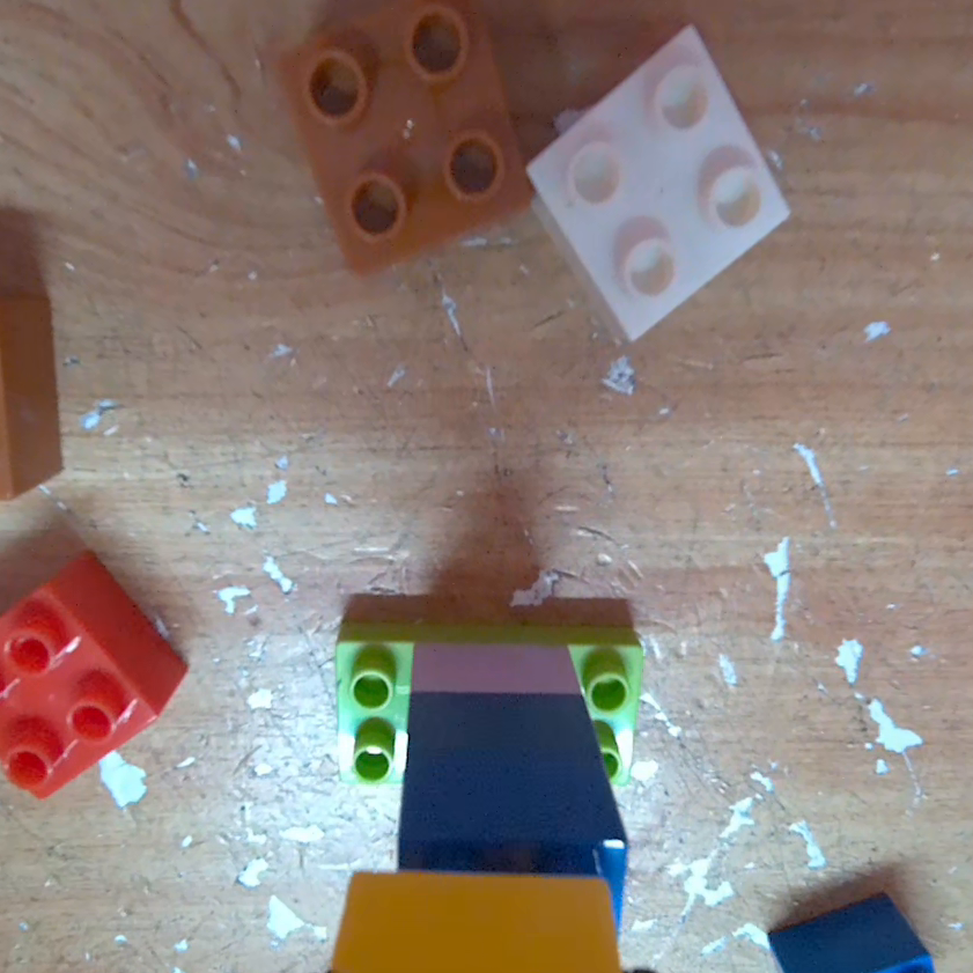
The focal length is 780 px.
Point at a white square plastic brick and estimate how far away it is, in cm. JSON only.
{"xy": [653, 188], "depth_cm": 12.6}
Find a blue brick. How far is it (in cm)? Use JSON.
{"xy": [506, 784], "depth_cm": 11.7}
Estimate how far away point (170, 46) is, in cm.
13.3
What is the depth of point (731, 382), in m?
0.154
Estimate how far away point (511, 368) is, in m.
0.152
